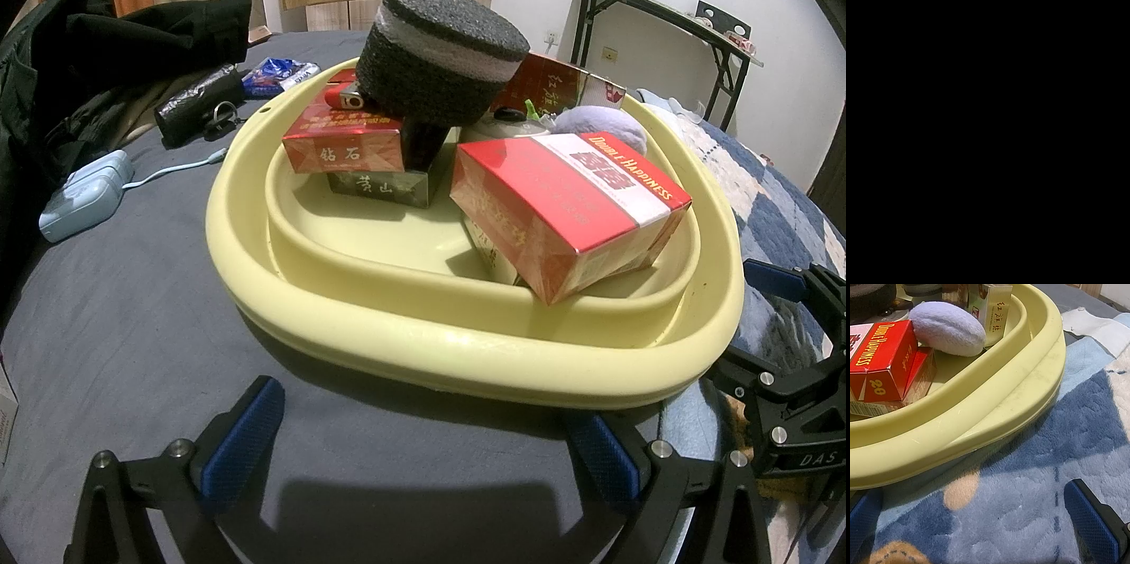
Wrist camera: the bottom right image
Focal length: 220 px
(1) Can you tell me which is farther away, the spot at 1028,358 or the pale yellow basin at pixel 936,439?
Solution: spot at 1028,358
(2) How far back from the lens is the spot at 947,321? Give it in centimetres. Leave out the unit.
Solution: 11.9
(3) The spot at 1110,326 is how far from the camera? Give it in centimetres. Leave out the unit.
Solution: 18.2
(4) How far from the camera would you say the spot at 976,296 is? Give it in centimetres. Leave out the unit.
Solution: 14.9
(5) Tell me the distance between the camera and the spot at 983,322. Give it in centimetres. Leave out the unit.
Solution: 15.3
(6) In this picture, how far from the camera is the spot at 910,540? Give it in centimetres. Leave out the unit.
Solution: 8.5
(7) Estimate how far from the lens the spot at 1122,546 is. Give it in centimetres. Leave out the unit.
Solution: 5.9
